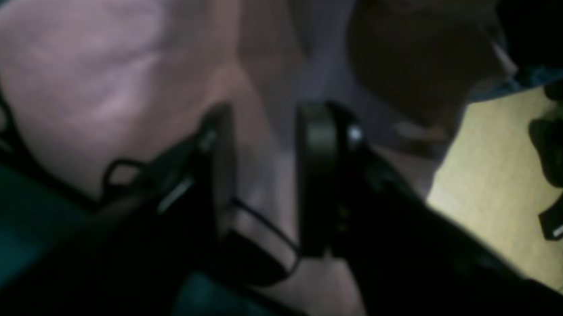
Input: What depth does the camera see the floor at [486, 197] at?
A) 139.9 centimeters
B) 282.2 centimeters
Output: A) 139.9 centimeters
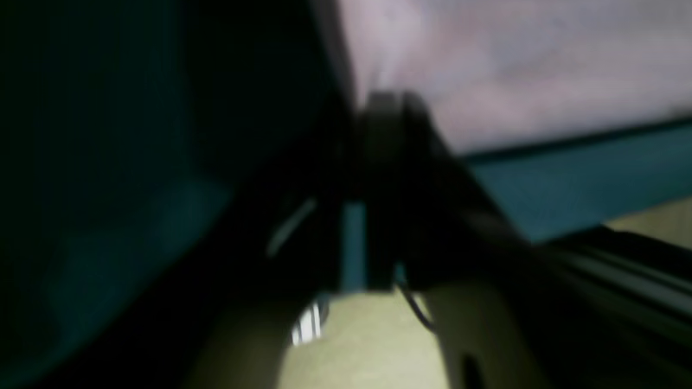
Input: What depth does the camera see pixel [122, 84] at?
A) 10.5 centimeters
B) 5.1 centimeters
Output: A) 10.5 centimeters
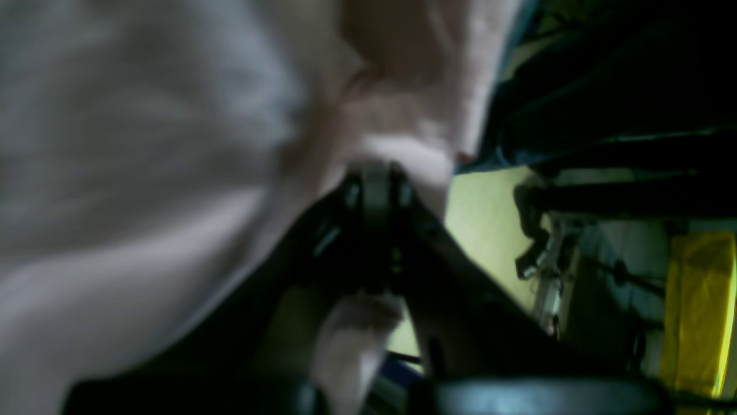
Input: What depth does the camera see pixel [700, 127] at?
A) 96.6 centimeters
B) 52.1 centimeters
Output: B) 52.1 centimeters
